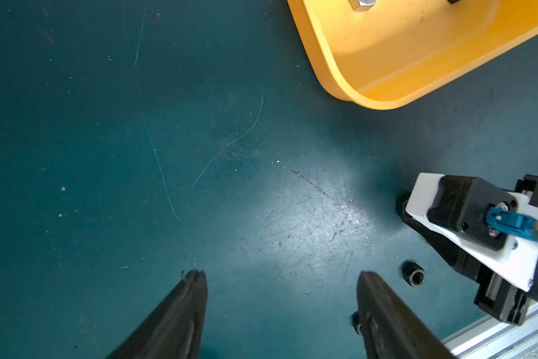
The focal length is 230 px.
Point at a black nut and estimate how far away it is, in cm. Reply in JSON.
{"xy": [414, 273], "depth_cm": 26.7}
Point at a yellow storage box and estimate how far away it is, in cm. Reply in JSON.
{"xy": [404, 59], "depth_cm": 24.1}
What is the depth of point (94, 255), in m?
0.211
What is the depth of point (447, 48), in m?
0.248
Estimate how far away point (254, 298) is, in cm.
24.4
